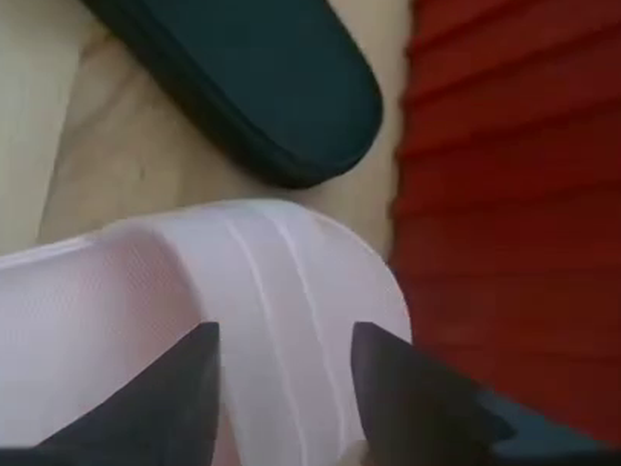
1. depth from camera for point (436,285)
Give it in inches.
Depth: 9.0 inches.
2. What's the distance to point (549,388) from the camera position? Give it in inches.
Maybe 7.1 inches.
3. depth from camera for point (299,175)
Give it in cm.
About 20.1 centimeters.
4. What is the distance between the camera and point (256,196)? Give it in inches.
8.4 inches.
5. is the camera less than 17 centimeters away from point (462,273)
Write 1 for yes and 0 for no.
0
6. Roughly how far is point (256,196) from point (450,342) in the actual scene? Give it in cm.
Roughly 10.2 centimeters in a straight line.
